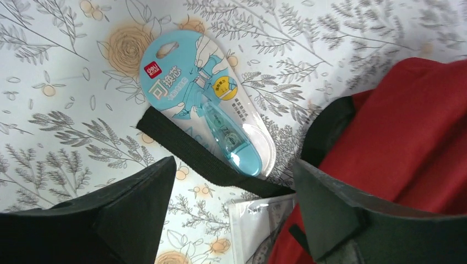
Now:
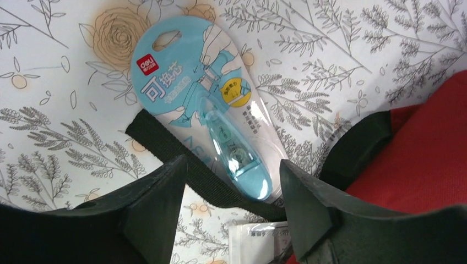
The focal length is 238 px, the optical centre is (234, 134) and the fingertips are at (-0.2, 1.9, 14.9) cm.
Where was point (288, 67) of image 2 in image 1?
[265, 66]
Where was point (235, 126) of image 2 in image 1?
[227, 115]
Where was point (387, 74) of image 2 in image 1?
[345, 66]
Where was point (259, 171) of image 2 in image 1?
[249, 150]
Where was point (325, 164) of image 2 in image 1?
[304, 144]
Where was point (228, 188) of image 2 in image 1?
[225, 167]
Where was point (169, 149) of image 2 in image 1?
[173, 138]
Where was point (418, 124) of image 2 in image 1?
[374, 105]
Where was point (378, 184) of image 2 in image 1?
[345, 151]
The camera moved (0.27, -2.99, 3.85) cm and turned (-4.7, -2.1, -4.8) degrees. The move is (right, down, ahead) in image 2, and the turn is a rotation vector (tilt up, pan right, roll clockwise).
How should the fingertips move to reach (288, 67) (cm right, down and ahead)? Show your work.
In image 1: (265, 66)
Lens distortion: small
With the camera's turn undone = (265, 66) rotated by (4.7, 2.1, 4.8) degrees = (281, 47)
Shift in y = 47 - 67 = -20 px
Pixels from centre = 47 - 134 = -87 px
Depth = (focal length * move down - pixels from centre * move ahead) / shift = (238 * (-2.99) - (-87) * 3.85) / (-20) = (-711.62 - (-334.95)) / (-20) = -376.67 / (-20) = 18.8 cm
Right of the camera = (x - centre x) * depth / focal length = (288 - 234) * 18.8 / 238 = 4.3 cm
Down from the camera = (y - centre y) * depth / focal length = (67 - 134) * 18.8 / 238 = -5.3 cm
Offset = (right, down, depth) - fingertips = (4.3, -5.3, 18.8) - (-0.2, 1.9, 14.9) = (4.5, -7.2, 3.9) cm
Is that point where the fingertips would close? no
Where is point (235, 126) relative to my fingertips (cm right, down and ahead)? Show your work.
In image 1: (227, 115)
Lens distortion: small
With the camera's turn undone = (227, 115) rotated by (4.7, 2.1, 4.8) degrees = (238, 95)
Shift in y = 95 - 126 = -31 px
Pixels from centre = 95 - 134 = -39 px
Depth = (focal length * move down - pixels from centre * move ahead) / shift = (238 * (-2.99) - (-39) * 3.85) / (-31) = (-711.62 - (-150.15)) / (-31) = -561.47 / (-31) = 18.1 cm
Right of the camera = (x - centre x) * depth / focal length = (235 - 234) * 18.1 / 238 = 0.1 cm
Down from the camera = (y - centre y) * depth / focal length = (126 - 134) * 18.1 / 238 = -0.6 cm
Offset = (right, down, depth) - fingertips = (0.1, -0.6, 18.1) - (-0.2, 1.9, 14.9) = (0.3, -2.5, 3.2) cm
Is that point where the fingertips would close? no
